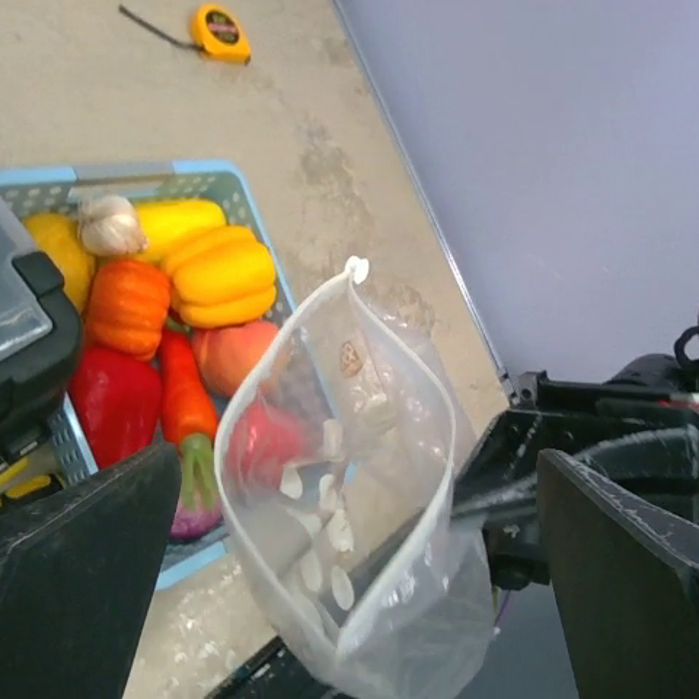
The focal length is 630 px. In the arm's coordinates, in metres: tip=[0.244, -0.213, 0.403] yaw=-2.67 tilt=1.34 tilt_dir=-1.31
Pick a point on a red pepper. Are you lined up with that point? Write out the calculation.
Red pepper: pixel (114, 385)
Spot straight below the gripper: (89, 536)
Gap right in the picture ~ 0.037 m
Gap up in the picture ~ 0.119 m
Picture right, in the arm's axes = (cos(yaw), sin(yaw)) = (cos(-2.67), sin(-2.67)) = (-0.891, -0.454)
Picture up, in the arm's axes = (-sin(yaw), cos(yaw)) = (0.454, -0.891)
Move = gap right * picture right + gap up * picture up = 0.037 * (-0.891, -0.454) + 0.119 * (0.454, -0.891) = (0.021, -0.123) m
Goal = tip + move = (0.244, -0.213) + (0.021, -0.123) = (0.265, -0.336) m
Distance to move = sqrt(0.021**2 + (-0.123)**2) = 0.125 m
Lined up (within 0.02 m)? 0.125 >= 0.02, so no
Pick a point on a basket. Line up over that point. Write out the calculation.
Basket: pixel (37, 190)
Spot straight below the gripper: (89, 536)
Gap right in the picture ~ -0.042 m
Gap up in the picture ~ 0.240 m
Picture right, in the arm's axes = (cos(yaw), sin(yaw)) = (cos(-2.67), sin(-2.67)) = (-0.891, -0.454)
Picture up, in the arm's axes = (-sin(yaw), cos(yaw)) = (0.454, -0.891)
Move = gap right * picture right + gap up * picture up = -0.042 * (-0.891, -0.454) + 0.240 * (0.454, -0.891) = (0.146, -0.195) m
Goal = tip + move = (0.244, -0.213) + (0.146, -0.195) = (0.390, -0.408) m
Distance to move = sqrt(0.146**2 + (-0.195)**2) = 0.244 m
Lined up already (within 0.02 m)? 0.244 >= 0.02, so no
